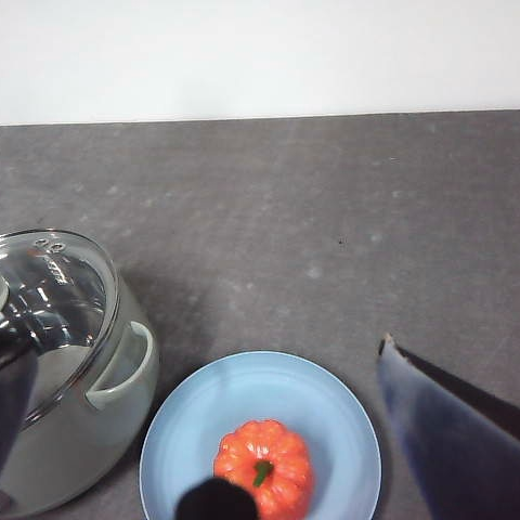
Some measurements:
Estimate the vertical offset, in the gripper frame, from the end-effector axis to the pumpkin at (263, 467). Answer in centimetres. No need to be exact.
Down by 20 cm.
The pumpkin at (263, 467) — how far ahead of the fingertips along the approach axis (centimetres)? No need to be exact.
Roughly 17 cm.
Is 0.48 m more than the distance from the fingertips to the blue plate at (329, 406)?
yep
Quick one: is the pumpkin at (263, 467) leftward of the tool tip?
nope
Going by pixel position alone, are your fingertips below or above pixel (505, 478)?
Above.
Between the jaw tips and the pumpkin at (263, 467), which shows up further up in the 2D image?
The jaw tips.
